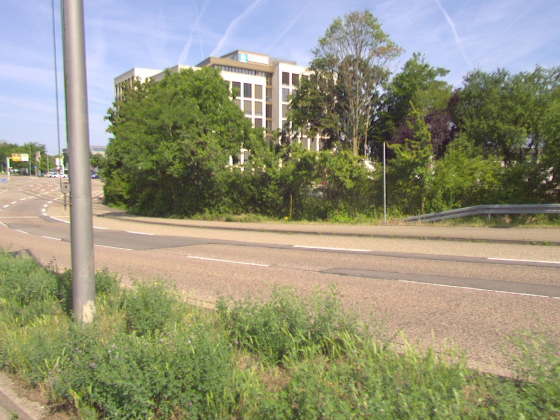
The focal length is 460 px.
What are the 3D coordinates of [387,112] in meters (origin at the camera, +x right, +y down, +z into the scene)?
(10.41, -9.17, 44.39)

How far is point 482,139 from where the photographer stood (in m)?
29.0

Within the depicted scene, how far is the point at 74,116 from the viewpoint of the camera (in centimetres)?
451

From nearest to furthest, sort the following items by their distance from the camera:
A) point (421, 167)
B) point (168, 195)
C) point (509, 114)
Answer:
1. point (421, 167)
2. point (509, 114)
3. point (168, 195)

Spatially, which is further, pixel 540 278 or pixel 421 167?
pixel 421 167

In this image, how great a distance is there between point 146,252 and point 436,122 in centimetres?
2444

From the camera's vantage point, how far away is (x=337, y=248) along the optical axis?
44.1ft

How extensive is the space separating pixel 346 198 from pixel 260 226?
5607mm

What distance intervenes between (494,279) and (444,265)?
1913 millimetres

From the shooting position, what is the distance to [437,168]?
71.8ft

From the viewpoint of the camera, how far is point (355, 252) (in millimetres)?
12092

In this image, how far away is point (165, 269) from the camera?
372 inches

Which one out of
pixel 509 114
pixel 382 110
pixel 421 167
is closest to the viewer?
pixel 421 167

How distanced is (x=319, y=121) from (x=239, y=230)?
89.4 ft

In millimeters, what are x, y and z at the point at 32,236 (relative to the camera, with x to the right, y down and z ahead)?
(-11545, 1217, 22299)

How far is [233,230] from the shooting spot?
22.1 metres

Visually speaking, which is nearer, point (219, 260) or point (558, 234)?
point (219, 260)

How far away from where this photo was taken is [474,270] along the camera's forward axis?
8.28 metres

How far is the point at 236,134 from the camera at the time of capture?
41254 mm

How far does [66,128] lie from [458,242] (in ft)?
39.5

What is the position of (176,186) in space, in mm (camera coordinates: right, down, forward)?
(-7445, -1647, 33832)

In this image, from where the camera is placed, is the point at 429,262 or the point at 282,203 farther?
the point at 282,203

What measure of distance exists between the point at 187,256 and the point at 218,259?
142cm
